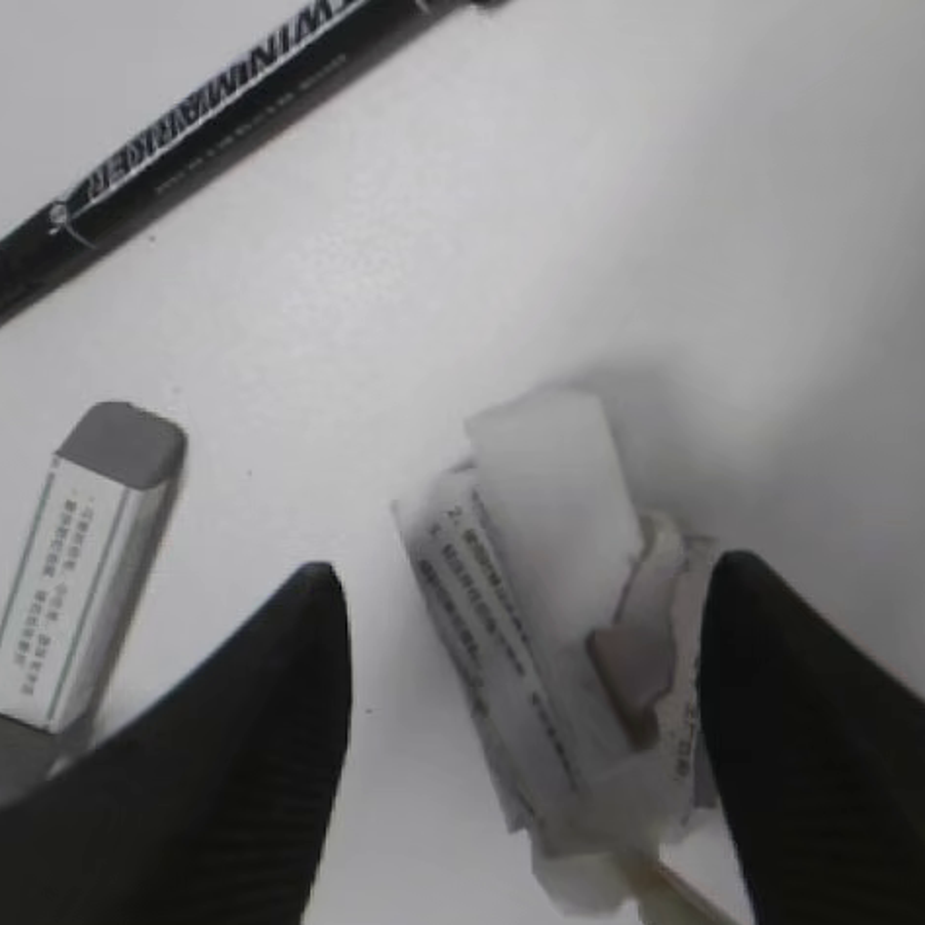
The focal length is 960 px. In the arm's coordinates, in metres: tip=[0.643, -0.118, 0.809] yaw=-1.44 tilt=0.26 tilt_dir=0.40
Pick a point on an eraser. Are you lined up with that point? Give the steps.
Eraser: at (114, 473)
Going straight down, the gripper lands at: (527, 633)
Offset right in the image ≈ -0.066 m
Offset up in the image ≈ 0.014 m
Image right, in the arm's axes = (cos(yaw), sin(yaw)) = (cos(-1.44), sin(-1.44)) = (0.130, -0.991)
Image up, in the arm's axes = (-sin(yaw), cos(yaw)) = (0.991, 0.130)
Move = offset right × image right + offset up × image up = -0.066 × (0.130, -0.991) + 0.014 × (0.991, 0.130) = (0.005, 0.067) m
Goal = tip + move = (0.643, -0.118) + (0.005, 0.067) = (0.648, -0.051) m
Distance to move = √(0.005² + 0.067²) = 0.067 m
Lined up (within 0.02 m)? 0.067 ≥ 0.02, so no
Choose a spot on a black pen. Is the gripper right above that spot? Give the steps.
Black pen: at (309, 57)
Going straight down, the gripper lands at: (527, 633)
Offset right in the image ≈ -0.034 m
Offset up in the image ≈ 0.075 m
Image right, in the arm's axes = (cos(yaw), sin(yaw)) = (cos(-1.44), sin(-1.44)) = (0.130, -0.991)
Image up, in the arm's axes = (-sin(yaw), cos(yaw)) = (0.991, 0.130)
Move = offset right × image right + offset up × image up = -0.034 × (0.130, -0.991) + 0.075 × (0.991, 0.130) = (0.070, 0.043) m
Goal = tip + move = (0.643, -0.118) + (0.070, 0.043) = (0.713, -0.075) m
Distance to move = √(0.070² + 0.043²) = 0.082 m
Lined up (within 0.02 m)? 0.082 ≥ 0.02, so no
